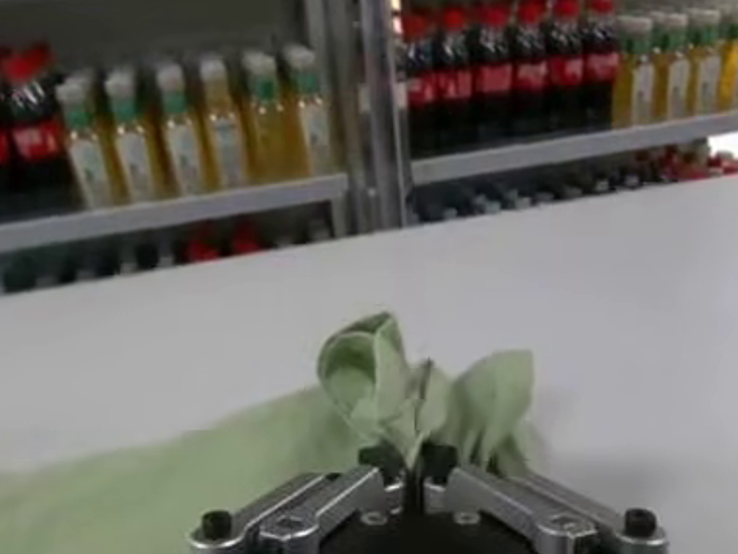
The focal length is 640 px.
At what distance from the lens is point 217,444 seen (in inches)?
12.47

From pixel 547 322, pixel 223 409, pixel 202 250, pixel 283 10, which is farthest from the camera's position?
pixel 283 10

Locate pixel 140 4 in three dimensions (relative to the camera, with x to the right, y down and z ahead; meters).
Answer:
(-0.436, -0.517, 1.225)

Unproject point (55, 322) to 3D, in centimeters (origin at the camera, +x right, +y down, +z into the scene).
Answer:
(-23.6, 3.4, 47.8)

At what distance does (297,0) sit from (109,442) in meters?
1.187

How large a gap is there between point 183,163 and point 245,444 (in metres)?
0.809

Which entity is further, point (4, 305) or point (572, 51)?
point (572, 51)

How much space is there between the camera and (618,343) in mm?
394

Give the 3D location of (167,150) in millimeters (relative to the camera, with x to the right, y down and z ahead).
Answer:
(-326, -204, 1035)

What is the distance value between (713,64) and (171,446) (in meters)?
1.263

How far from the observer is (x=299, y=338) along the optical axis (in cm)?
42.6

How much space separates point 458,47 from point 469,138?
0.157 metres

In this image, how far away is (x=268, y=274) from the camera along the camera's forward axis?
52.7 cm

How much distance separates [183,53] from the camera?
1.218 meters

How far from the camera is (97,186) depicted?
3.345ft

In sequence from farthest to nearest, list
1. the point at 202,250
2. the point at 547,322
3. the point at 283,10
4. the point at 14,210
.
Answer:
the point at 283,10
the point at 202,250
the point at 14,210
the point at 547,322

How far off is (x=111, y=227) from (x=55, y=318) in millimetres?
581

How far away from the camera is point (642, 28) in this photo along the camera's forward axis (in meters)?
1.158

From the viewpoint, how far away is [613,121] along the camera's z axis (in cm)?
122.4

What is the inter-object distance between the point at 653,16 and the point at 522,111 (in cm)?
32.8

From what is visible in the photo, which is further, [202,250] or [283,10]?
[283,10]

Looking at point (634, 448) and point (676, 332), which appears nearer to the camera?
point (634, 448)

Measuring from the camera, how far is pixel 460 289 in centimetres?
47.7
